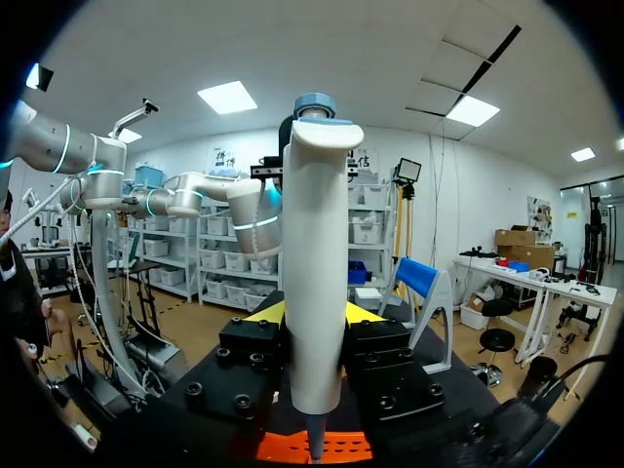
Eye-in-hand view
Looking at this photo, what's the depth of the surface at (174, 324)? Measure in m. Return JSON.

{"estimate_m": 1.66}

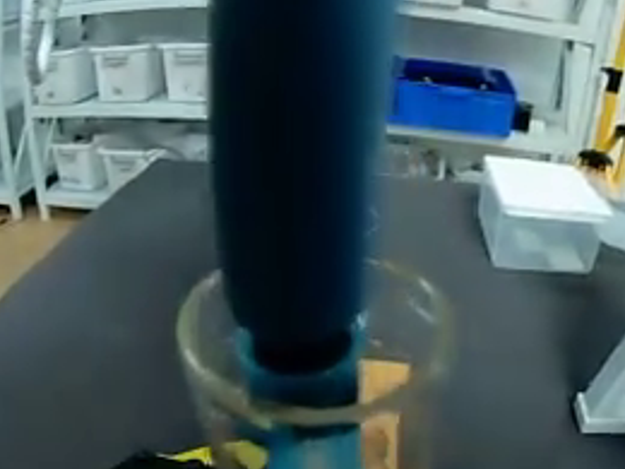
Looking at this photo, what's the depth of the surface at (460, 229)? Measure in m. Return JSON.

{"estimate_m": 0.50}

